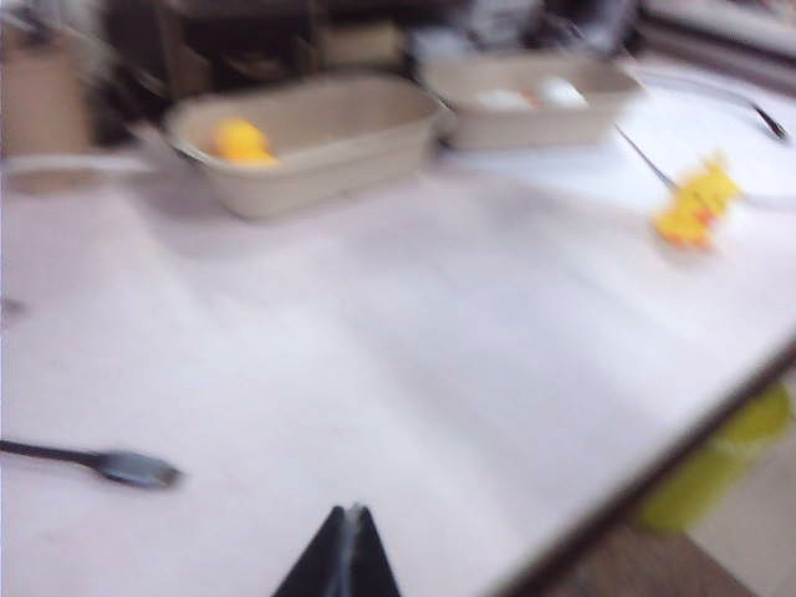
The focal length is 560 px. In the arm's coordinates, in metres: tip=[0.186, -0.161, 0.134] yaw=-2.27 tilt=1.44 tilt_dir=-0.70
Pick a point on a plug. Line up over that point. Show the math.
Plug: pixel (124, 468)
Where the gripper would land: below the picture
Error right in the picture ≈ -0.098 m
Error up in the picture ≈ 0.082 m
Picture right, in the arm's axes = (cos(yaw), sin(yaw)) = (cos(-2.27), sin(-2.27)) = (-0.644, -0.765)
Picture up, in the arm's axes = (-sin(yaw), cos(yaw)) = (0.765, -0.644)
Move = error right · picture right + error up · picture up = -0.098 · (-0.644, -0.765) + 0.082 · (0.765, -0.644) = (0.126, 0.022) m
Goal = tip + move = (0.186, -0.161) + (0.126, 0.022) = (0.312, -0.139) m
Distance to move = √(0.126² + 0.022²) = 0.128 m
Lined up to begin with (within 0.02 m)? 0.128 ≥ 0.02, so no
